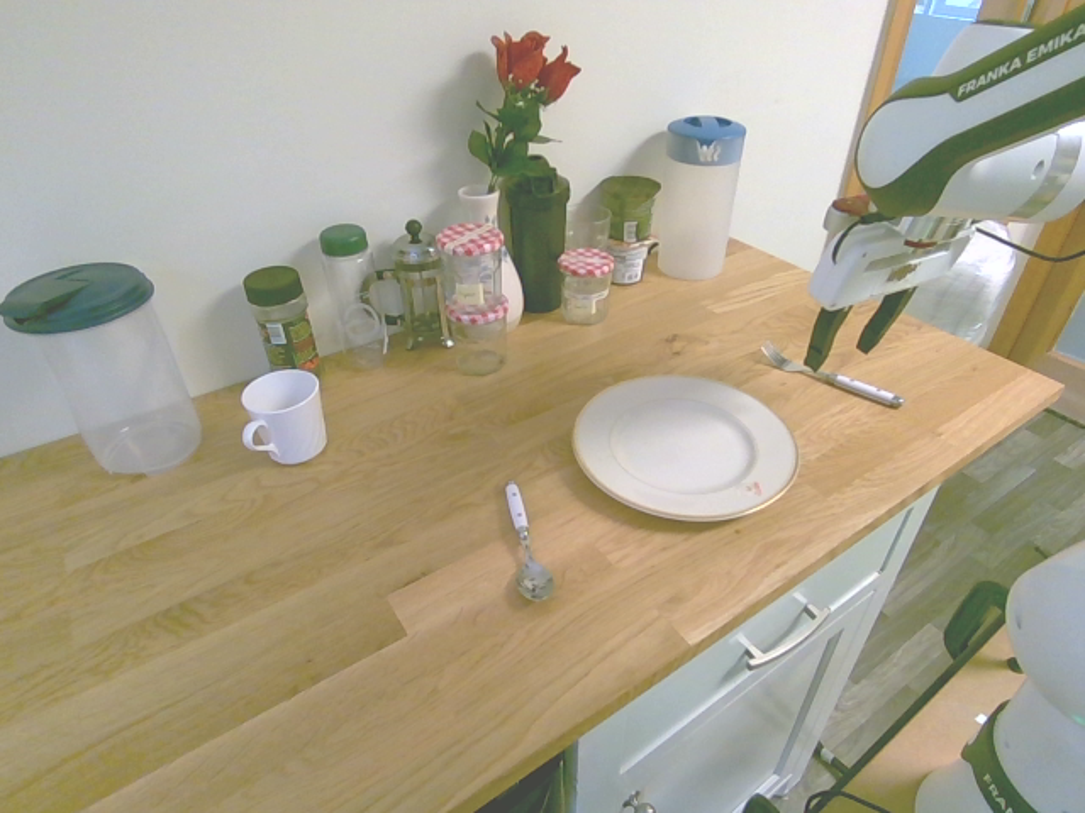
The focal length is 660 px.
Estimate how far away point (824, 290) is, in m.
0.654
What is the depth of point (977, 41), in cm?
53.7
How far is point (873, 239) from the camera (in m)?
0.627
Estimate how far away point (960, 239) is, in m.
0.699
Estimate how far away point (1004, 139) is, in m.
0.429
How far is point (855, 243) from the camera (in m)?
0.626
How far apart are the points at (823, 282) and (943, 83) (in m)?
0.212
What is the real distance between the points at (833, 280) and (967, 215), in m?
0.134
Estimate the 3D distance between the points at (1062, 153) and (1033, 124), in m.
0.110
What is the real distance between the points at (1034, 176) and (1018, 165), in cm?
1.9
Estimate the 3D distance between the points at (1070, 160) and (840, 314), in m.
0.235
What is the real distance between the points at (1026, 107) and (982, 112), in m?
0.031
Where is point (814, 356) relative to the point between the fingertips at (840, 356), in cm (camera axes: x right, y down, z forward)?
-4.2, 0.2, -2.9
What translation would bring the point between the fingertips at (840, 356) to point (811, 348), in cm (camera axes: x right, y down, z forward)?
-4.6, -0.7, -3.0
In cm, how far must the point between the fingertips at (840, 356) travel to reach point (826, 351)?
5.9
